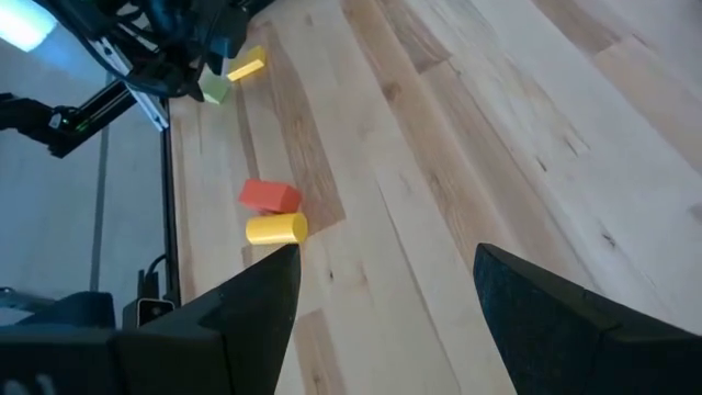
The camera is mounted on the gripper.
So how far away from us is pixel (582, 264) in this picture? Round it.

26 cm.

What's the depth of pixel (496, 74) in this frame? Round it.

35 cm.

depth from camera for pixel (11, 55)
Round it.

345 cm.

Need the closer of pixel (622, 259) and pixel (88, 136) to the camera.

Pixel (622, 259).

Tell me how far it is between pixel (582, 264) and pixel (496, 74). Round it.

20 cm.

Estimate how far from the lens pixel (638, 26) is. Round it.

31 cm.

Please tell me the depth of pixel (426, 367) as seen from the camera. Round it.

28 cm.

